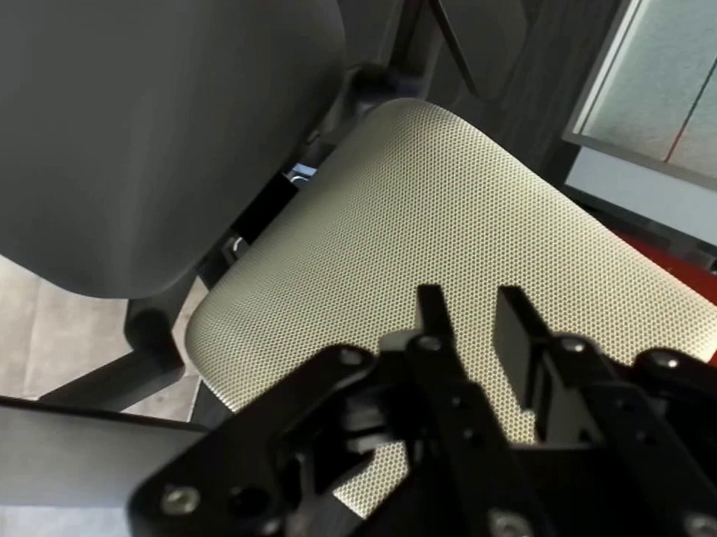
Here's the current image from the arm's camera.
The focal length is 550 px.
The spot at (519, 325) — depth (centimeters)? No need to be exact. approximately 14 cm
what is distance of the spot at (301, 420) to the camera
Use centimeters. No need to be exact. approximately 10 cm
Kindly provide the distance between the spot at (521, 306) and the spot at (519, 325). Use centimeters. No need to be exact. approximately 1 cm
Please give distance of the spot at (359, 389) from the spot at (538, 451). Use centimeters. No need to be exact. approximately 4 cm
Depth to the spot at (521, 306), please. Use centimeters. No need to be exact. approximately 15 cm
